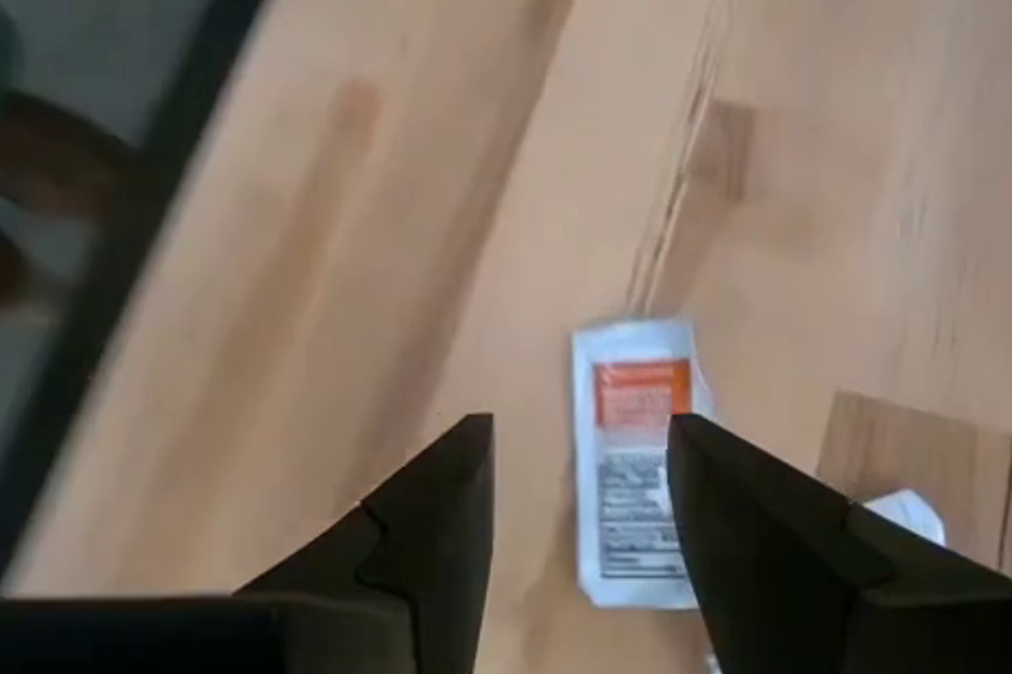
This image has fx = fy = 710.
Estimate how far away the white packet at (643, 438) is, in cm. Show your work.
Physical span ≈ 6.2 cm
Edge pixels: (643, 321), (643, 607)
Span in the image = 607 - 321 = 286 px
Depth = focal length * physical span / span in the image = 710 * 6.2 / 286 = 15.4 cm
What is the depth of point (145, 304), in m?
0.19
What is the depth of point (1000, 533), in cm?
13.8
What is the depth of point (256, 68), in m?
0.21
